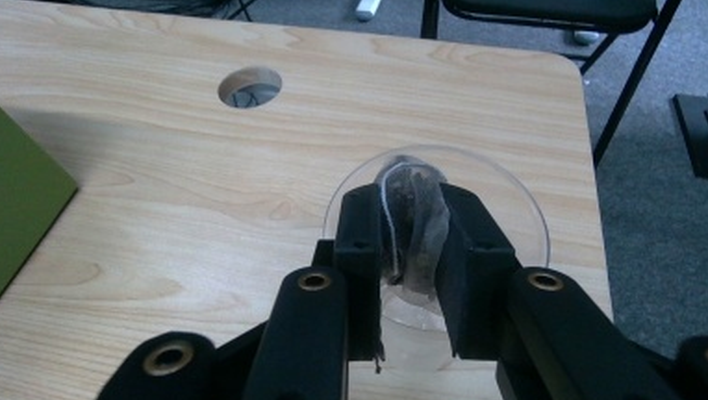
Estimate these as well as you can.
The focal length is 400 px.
1. What's the depth to the tea bag at <416, 225>? Roughly is fine.
Roughly 10 cm.
2. What distance separates the surface at <86, 91> from the camera? Roughly is fine.
Roughly 32 cm.
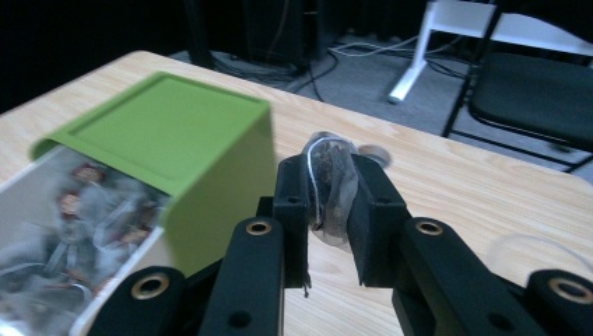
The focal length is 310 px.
3. What's the depth to the surface at <393, 315>? Roughly is fine.
Roughly 26 cm.
4. What distance separates the surface at <372, 100> from the camera? Roughly is fine.
Roughly 156 cm.
